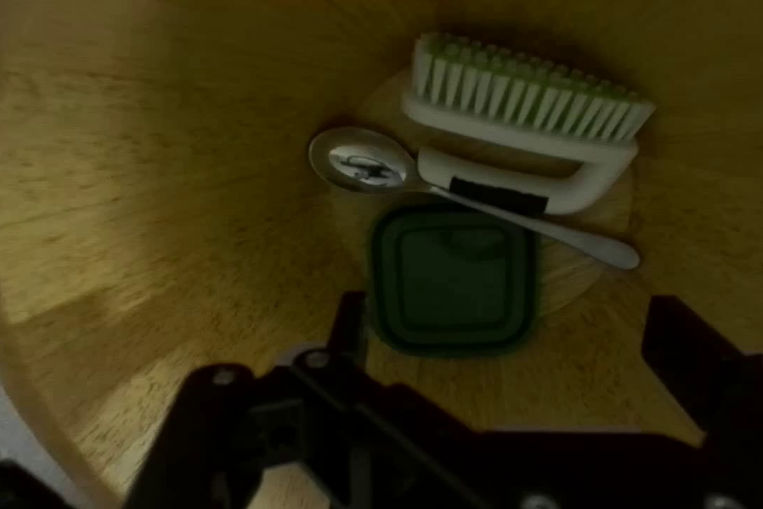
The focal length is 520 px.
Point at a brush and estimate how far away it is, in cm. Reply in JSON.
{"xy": [516, 123], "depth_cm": 22.3}
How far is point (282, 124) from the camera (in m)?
0.230
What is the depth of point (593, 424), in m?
0.254
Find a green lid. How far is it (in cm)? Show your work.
Location: (455, 283)
Opposite edges: (370, 277), (538, 280)
Apparent size = √((538 − 370)² + (280 − 277)²) = 168 px
True size ≈ 9.0 cm
Distance from the camera = focal length × true size / apparent size = 520 × 9.0 / 168 = 27.9 cm
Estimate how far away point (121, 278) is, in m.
0.192
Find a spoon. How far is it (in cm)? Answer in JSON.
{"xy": [375, 166], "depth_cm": 25.7}
